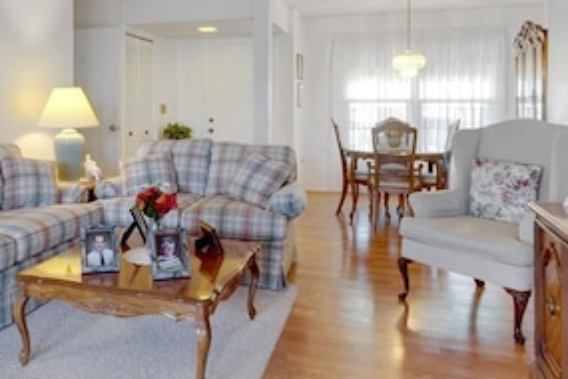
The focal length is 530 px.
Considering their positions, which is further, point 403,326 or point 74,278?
point 403,326

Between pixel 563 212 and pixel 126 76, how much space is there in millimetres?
4663

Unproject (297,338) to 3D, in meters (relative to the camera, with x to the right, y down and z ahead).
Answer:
(0.04, 0.75, 2.91)

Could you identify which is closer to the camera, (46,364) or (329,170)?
(46,364)

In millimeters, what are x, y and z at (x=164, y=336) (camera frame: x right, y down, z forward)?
(-643, 749, 2804)

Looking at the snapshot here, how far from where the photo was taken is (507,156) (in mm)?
3462

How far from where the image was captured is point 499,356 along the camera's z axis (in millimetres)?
2882

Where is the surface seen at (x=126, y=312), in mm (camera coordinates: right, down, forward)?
(-675, 508, 2226)

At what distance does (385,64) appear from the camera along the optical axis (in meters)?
7.25

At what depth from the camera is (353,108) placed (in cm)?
747

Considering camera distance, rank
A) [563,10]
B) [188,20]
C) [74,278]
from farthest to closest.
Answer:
[188,20] → [563,10] → [74,278]

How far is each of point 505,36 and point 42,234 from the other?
614cm

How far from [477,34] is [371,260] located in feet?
13.2

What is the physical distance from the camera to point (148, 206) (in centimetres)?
247

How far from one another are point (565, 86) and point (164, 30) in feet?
14.0

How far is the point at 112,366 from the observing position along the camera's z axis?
2.45 m

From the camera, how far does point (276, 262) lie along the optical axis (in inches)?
138

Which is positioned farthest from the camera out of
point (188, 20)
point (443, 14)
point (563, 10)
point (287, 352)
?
point (443, 14)

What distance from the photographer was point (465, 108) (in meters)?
7.17

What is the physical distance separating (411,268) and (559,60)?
1.72m

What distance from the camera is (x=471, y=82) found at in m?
7.10

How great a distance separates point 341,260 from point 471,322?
4.01 feet

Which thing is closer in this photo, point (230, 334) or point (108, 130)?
point (230, 334)
